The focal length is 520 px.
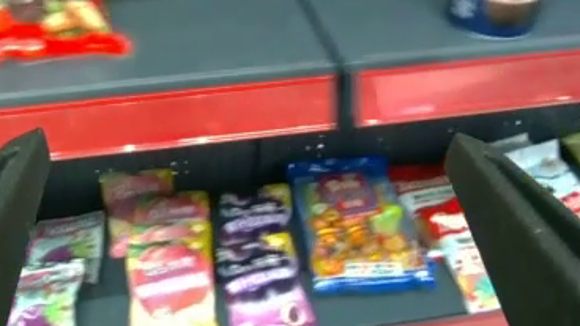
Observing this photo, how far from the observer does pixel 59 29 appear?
376 mm

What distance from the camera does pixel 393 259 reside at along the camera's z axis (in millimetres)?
749

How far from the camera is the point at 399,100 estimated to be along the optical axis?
409 mm

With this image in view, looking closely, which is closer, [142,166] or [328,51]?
[328,51]

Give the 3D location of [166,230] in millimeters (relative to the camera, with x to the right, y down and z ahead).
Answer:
(-183, 101, 743)

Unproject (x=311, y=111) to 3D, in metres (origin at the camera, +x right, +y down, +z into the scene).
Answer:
(0.014, -0.038, 0.394)

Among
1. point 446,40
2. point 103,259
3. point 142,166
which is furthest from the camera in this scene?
point 142,166

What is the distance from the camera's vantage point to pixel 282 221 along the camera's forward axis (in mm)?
789

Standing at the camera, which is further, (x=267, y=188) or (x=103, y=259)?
(x=267, y=188)

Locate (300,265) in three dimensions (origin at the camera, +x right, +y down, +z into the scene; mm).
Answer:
(12, 148, 750)

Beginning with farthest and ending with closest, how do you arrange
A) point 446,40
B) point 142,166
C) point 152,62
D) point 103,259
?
point 142,166 → point 103,259 → point 446,40 → point 152,62

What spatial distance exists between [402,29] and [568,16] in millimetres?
131

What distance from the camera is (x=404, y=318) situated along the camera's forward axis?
717 millimetres

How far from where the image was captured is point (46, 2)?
0.366 metres

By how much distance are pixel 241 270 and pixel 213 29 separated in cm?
40.2

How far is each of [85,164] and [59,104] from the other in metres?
0.457

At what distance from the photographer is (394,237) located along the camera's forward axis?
0.775 m

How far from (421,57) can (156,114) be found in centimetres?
20.3

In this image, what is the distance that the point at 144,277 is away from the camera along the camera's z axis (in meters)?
0.682

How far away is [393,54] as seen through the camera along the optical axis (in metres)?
0.410

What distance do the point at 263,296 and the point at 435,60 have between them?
1.359ft

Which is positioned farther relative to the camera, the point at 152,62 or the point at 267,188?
the point at 267,188

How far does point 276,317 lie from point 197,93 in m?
0.407
